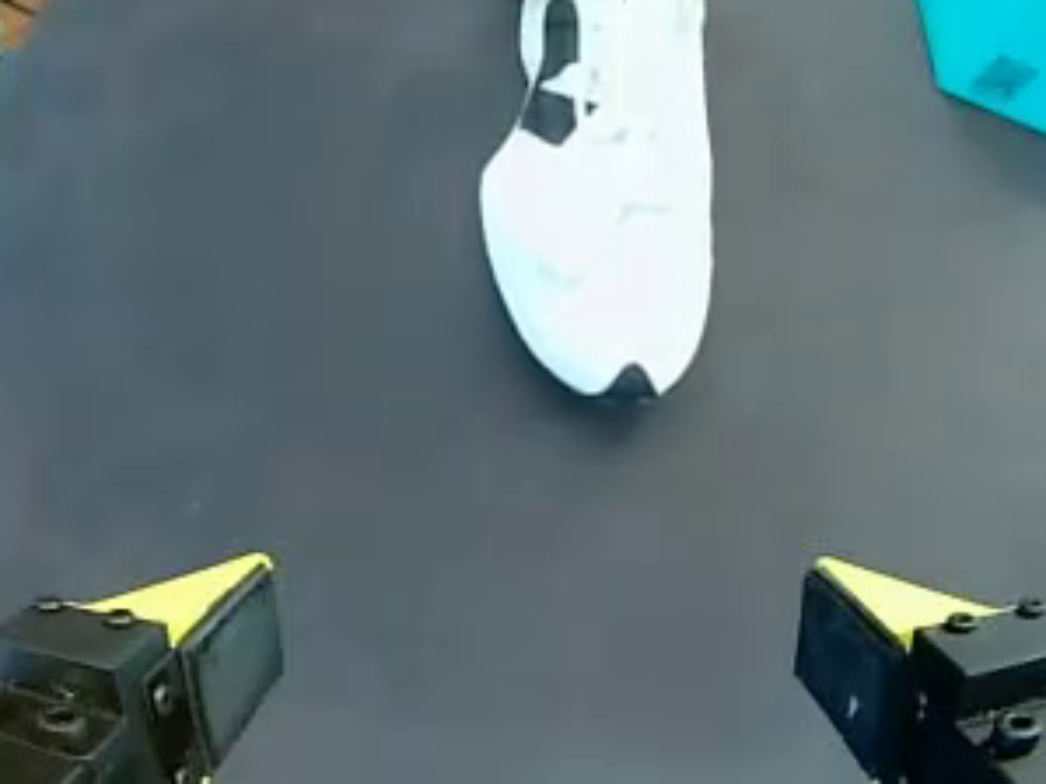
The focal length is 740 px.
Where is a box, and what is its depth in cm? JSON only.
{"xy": [1033, 54], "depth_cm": 42.0}
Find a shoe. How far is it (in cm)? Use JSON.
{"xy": [599, 187], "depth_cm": 32.2}
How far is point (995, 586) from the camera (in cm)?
35.4
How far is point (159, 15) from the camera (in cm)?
40.2
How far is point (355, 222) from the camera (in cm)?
37.3
